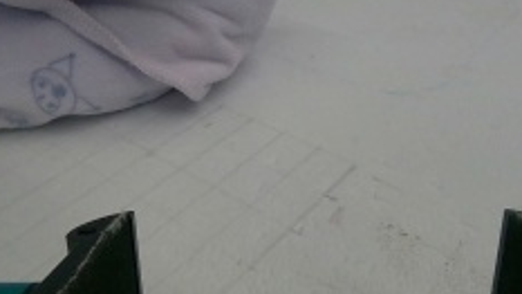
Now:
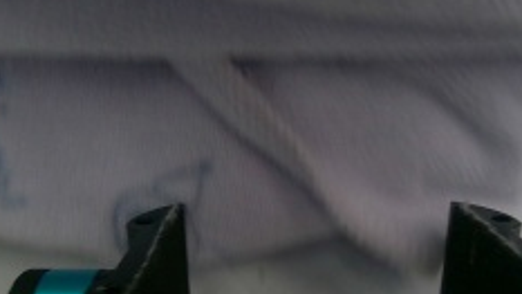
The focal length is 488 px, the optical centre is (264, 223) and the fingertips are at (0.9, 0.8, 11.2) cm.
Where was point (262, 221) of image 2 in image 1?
[106, 82]
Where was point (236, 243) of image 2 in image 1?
[96, 96]
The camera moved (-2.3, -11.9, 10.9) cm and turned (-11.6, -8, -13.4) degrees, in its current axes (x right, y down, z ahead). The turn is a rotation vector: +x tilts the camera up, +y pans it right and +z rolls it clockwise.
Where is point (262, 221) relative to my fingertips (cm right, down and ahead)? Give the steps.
In image 1: (106, 82)
Lens distortion: small
Without the rotation = (106, 82) rotated by (11.6, 8, 13.4) degrees = (218, -54)
Disparity in y = -54 - 221 = -275 px
Pixels from centre = -54 - 223 = -277 px
Depth = (focal length · move down - pixels from centre · move ahead) / disparity = (488 · (-11.9) - (-277) · 10.9) / (-275) = (-5807.2 - (-3019.3)) / (-275) = -2787.9 / (-275) = 10.1 cm
Right of the camera = (x - centre x) · depth / focal length = (262 - 264) · 10.1 / 488 = 0.0 cm
Down from the camera = (y - centre y) · depth / focal length = (221 - 223) · 10.1 / 488 = 0.0 cm
Offset = (right, down, depth) - fingertips = (0.0, 0.0, 10.1) - (0.9, 0.8, 11.2) = (-0.9, -0.8, -1.1) cm
Is that point where the fingertips would close? maybe
